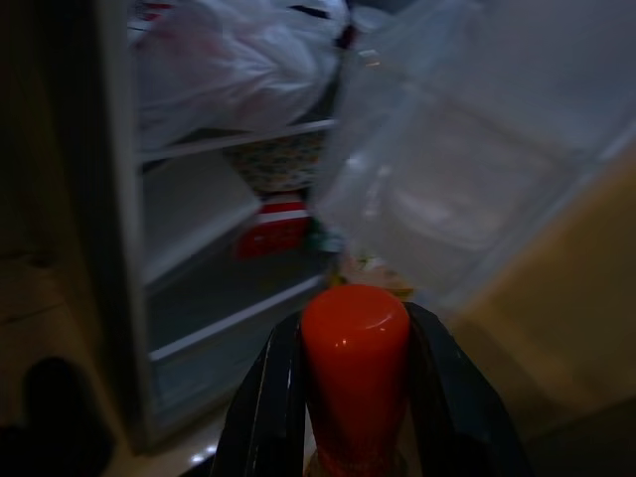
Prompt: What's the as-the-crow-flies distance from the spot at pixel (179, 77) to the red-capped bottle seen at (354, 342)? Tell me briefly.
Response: About 325 mm.

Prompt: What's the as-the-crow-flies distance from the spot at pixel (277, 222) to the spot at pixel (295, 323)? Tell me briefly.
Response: About 526 mm.

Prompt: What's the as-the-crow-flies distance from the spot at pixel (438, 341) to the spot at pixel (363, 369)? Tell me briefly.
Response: About 16 mm.

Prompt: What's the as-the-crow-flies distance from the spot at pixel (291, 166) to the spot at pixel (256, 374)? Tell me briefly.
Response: About 553 mm.

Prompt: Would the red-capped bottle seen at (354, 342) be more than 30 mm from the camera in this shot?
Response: yes

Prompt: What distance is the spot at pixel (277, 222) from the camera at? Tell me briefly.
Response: About 613 mm from the camera.

